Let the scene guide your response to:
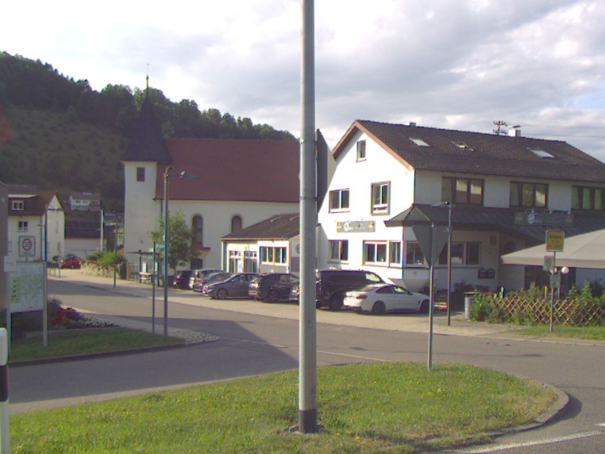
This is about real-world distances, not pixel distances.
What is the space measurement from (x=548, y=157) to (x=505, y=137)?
3313 millimetres

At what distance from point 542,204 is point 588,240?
10089mm

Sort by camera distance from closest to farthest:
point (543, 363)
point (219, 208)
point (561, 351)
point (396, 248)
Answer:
1. point (543, 363)
2. point (561, 351)
3. point (396, 248)
4. point (219, 208)

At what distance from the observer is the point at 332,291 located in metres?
33.6

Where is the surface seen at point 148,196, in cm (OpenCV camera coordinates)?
(-1597, -300, 6867)

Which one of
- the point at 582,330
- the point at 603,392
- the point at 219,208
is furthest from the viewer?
the point at 219,208

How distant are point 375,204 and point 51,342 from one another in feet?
77.5

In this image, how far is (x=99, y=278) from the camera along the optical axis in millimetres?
51292

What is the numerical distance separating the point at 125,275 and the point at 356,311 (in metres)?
31.3

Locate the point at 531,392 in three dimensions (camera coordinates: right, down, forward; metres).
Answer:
(2.99, 2.09, 8.95)

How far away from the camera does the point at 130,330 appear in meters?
19.4

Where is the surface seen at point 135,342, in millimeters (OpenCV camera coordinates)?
(-4529, 2989, 17671)

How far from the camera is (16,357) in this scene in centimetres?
1596

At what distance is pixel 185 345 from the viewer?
17545 mm

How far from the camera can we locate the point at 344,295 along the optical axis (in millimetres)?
31895

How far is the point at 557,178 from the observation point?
4047cm

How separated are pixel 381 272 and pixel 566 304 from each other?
13.4m

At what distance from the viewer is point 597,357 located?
14.4 m

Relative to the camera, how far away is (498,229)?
126 feet

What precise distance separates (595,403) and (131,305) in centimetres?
2594

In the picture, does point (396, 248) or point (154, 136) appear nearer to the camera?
point (396, 248)

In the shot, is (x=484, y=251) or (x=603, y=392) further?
(x=484, y=251)
